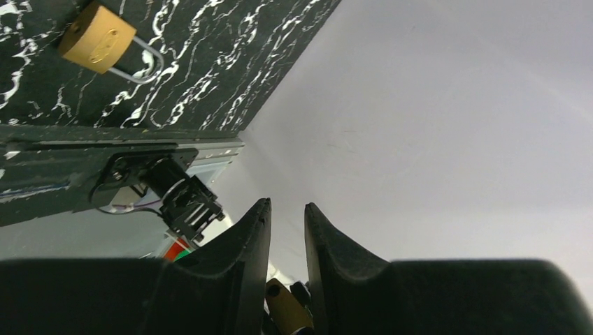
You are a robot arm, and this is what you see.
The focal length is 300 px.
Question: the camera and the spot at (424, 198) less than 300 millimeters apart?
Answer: Nope

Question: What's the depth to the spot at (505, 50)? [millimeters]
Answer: 582

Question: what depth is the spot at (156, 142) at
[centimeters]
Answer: 48.5

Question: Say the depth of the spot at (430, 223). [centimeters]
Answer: 65.7

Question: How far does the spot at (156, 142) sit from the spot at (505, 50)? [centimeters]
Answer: 67.0

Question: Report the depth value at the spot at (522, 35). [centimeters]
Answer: 57.1

